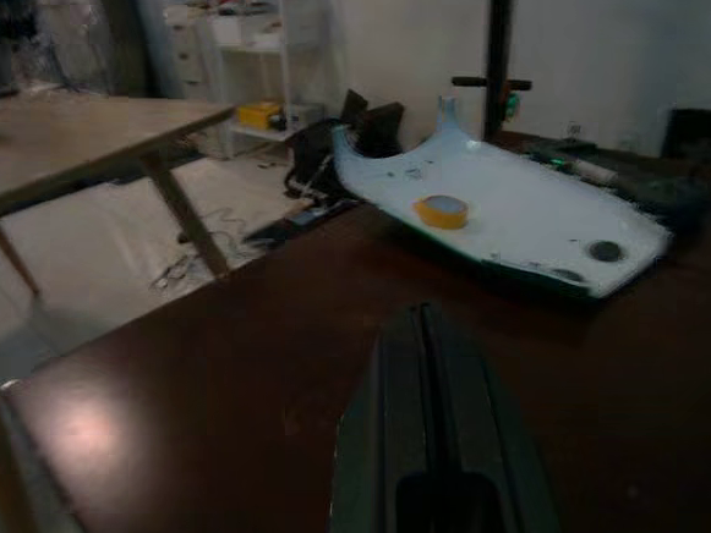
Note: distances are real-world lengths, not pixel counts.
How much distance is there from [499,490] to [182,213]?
962mm

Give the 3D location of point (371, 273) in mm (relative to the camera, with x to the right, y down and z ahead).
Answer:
(13, 5, 409)

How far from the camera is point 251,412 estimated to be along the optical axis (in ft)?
0.96

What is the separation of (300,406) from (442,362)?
0.734ft

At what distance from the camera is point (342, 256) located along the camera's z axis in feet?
1.43

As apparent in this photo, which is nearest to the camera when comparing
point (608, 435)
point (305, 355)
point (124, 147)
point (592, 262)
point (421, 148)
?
point (608, 435)

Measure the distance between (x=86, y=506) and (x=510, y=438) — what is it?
0.25 m

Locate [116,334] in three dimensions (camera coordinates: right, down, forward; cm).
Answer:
(-16.9, 4.8, 36.2)

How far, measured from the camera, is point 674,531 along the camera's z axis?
0.722ft

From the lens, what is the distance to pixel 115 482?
0.26m

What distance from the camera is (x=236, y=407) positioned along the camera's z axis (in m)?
0.29

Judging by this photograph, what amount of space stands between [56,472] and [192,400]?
0.241 feet

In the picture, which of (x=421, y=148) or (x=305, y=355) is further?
(x=421, y=148)

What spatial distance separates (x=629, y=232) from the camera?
41.7 cm

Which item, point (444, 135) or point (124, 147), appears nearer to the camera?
point (444, 135)

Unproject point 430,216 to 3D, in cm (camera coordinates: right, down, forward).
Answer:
(6.7, -4.5, 45.1)

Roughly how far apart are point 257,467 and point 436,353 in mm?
206

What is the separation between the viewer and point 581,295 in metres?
0.35

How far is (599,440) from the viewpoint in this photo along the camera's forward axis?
0.26 meters

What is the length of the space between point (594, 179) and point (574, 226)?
7.1 cm

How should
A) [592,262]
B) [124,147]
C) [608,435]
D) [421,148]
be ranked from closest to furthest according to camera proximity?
[608,435], [592,262], [421,148], [124,147]

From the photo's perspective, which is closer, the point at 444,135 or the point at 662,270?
the point at 662,270

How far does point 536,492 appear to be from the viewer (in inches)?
2.68
